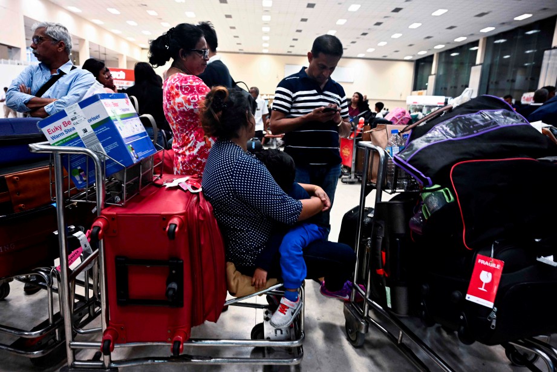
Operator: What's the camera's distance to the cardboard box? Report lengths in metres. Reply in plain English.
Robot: The cardboard box appears at a camera distance of 1.45 meters.
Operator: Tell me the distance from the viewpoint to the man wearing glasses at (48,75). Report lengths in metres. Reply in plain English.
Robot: Relative to the camera, the man wearing glasses at (48,75) sits at a depth of 2.36 meters.
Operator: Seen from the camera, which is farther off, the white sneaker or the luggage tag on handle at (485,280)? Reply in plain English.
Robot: From the camera's viewpoint, the farther of the white sneaker and the luggage tag on handle at (485,280) is the white sneaker.
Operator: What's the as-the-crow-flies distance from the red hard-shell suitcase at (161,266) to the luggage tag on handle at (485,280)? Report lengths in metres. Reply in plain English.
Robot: Measured in 3D, the distance from the red hard-shell suitcase at (161,266) to the luggage tag on handle at (485,280) is 1.15 meters.
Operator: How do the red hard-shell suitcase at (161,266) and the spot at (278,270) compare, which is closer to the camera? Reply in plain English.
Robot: In the depth comparison of the red hard-shell suitcase at (161,266) and the spot at (278,270), the closer one is the red hard-shell suitcase at (161,266).
